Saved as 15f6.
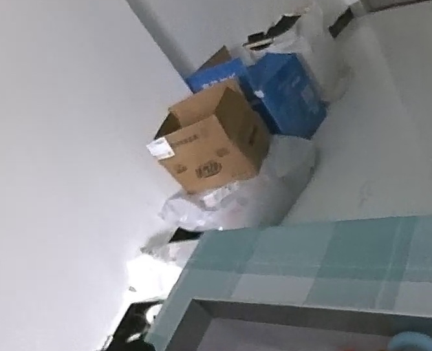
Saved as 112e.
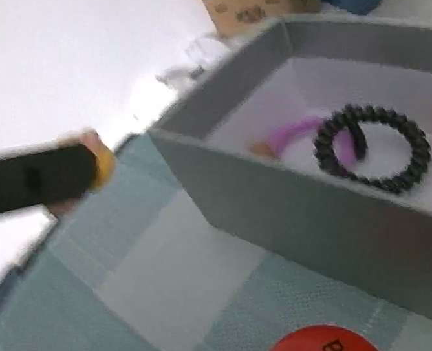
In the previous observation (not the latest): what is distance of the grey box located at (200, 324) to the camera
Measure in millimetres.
258

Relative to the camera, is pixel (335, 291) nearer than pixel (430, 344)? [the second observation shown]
no

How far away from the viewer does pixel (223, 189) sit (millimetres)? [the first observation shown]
1135

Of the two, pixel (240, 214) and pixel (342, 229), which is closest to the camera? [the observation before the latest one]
pixel (342, 229)

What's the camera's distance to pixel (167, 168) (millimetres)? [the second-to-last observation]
1182

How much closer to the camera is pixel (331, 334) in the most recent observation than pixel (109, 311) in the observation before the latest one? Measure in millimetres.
963

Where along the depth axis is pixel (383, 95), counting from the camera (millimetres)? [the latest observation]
187

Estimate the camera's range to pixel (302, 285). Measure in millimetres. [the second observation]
155

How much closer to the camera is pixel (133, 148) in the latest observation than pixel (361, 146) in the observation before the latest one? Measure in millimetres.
850

